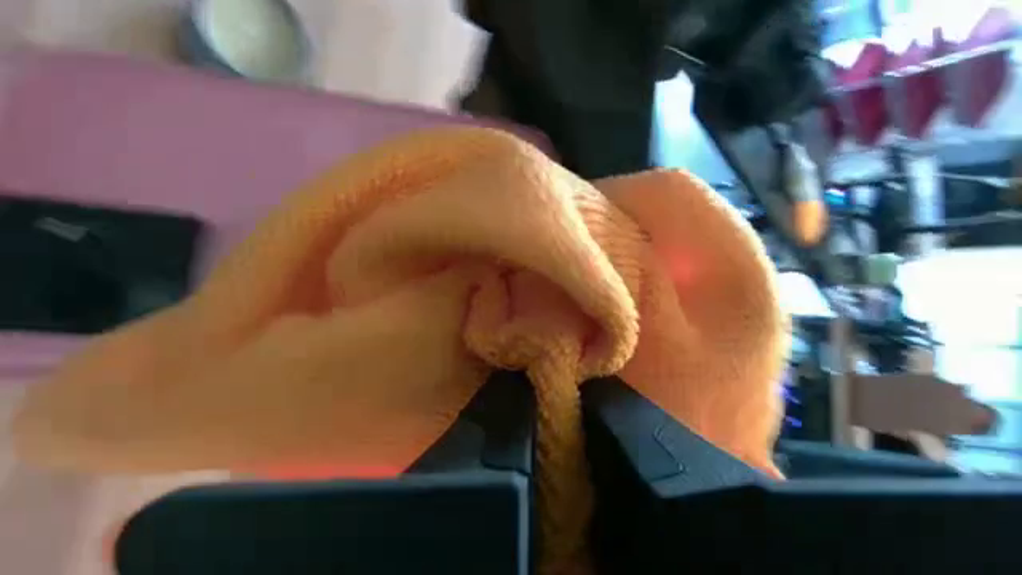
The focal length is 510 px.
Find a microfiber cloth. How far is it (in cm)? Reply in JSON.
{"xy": [452, 264], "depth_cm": 9.4}
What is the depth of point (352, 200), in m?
0.098
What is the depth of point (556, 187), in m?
0.089
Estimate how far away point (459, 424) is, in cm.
7.2
